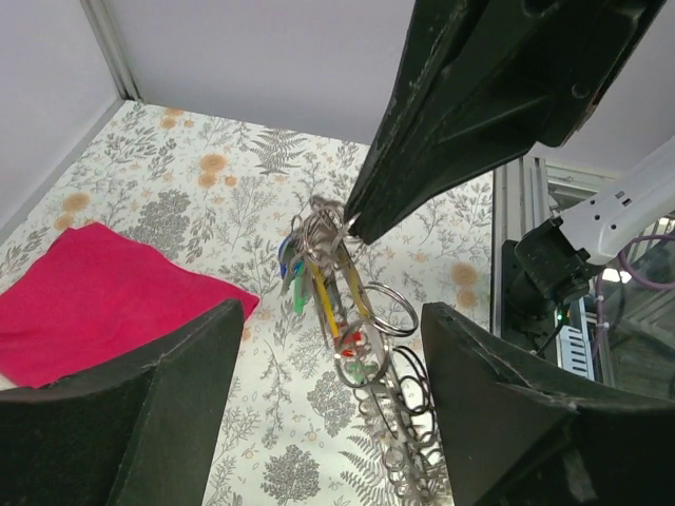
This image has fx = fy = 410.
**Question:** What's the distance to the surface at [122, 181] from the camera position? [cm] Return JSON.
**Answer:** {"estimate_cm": 67}

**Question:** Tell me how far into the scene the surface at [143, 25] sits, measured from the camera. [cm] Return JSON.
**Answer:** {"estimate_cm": 70}

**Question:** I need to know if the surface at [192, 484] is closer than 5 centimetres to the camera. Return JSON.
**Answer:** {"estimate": false}

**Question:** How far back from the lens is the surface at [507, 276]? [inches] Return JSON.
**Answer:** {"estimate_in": 23}

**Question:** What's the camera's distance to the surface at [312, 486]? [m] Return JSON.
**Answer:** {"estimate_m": 0.44}

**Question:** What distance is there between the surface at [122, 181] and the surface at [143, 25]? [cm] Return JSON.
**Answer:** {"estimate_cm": 28}

